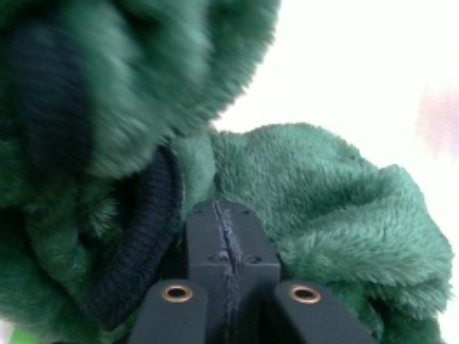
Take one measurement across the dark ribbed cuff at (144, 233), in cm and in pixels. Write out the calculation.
Physical span ≈ 4.4 cm
Edges: (107, 327), (175, 159)
Apparent span = sqrt((175 - 107)^2 + (327 - 159)^2) = 181 px
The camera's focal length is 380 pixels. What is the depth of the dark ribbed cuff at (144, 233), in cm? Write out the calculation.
Distance = focal length * physical span / apparent span = 380 * 4.4 / 181 = 9.2 cm
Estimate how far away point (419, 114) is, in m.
0.198
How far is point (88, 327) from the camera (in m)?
0.100
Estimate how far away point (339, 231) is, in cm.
9.2
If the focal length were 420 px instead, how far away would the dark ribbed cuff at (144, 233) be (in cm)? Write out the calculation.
Distance = focal length * physical span / apparent span = 420 * 4.4 / 181 = 10.2 cm
